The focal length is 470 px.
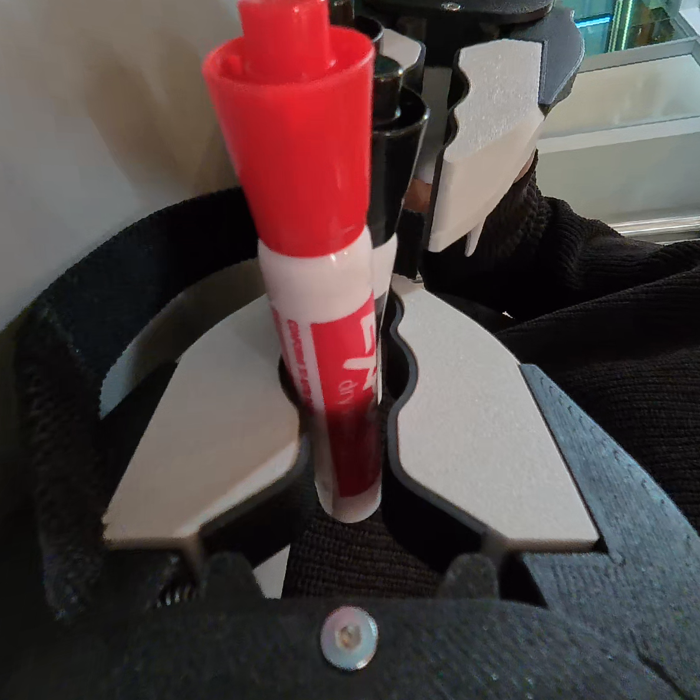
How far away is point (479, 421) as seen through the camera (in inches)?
3.24

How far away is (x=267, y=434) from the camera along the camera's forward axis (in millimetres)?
80

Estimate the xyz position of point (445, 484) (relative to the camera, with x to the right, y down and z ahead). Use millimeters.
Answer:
(14, 20, 72)

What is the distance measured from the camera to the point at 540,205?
0.384 meters

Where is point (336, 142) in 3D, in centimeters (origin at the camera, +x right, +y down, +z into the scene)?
(-0.2, -2.4, 5.2)

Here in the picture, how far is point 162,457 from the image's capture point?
0.076 m

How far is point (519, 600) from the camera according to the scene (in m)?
0.064

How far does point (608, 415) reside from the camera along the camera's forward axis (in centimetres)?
29.0

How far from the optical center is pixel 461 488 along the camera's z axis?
0.072 m

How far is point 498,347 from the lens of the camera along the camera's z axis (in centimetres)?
9.8

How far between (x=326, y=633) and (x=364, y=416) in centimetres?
4.4

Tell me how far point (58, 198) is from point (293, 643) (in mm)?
83

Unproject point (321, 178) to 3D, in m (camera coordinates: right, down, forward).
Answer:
(-0.003, -0.021, 0.055)

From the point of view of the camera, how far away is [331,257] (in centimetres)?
6.5
